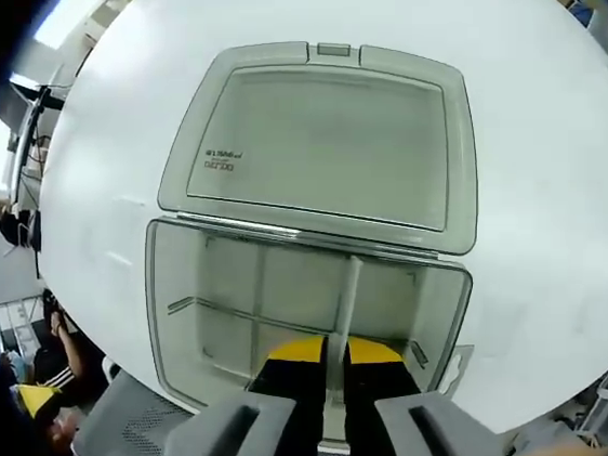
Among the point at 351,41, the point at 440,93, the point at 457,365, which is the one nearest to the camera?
the point at 457,365

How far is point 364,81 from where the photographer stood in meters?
0.115

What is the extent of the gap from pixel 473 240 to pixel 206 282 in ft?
0.537

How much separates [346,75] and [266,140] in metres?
0.065

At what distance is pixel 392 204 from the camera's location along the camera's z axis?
0.348ft

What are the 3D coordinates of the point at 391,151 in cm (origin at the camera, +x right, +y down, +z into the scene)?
(4.6, -4.1, 11.1)

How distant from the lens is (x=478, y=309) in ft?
0.378

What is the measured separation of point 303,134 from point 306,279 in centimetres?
8.4

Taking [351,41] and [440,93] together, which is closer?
[440,93]

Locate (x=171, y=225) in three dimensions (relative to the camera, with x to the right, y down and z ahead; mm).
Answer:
(-76, -2, 115)

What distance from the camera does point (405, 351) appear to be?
12.2 centimetres

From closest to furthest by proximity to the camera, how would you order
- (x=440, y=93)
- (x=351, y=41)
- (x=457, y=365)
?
(x=457, y=365)
(x=440, y=93)
(x=351, y=41)

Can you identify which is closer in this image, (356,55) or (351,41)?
(356,55)

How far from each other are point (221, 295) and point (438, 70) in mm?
205

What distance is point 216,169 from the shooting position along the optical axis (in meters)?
0.119

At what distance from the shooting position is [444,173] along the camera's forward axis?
0.102 m

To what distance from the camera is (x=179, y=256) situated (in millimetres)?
128

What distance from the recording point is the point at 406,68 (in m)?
0.105

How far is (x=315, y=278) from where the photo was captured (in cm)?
13.4

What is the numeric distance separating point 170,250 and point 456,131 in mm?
178

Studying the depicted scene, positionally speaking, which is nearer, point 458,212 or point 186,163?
point 458,212

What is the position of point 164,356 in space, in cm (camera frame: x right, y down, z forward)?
(-9.3, 8.1, 11.1)

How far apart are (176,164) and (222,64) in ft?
0.254
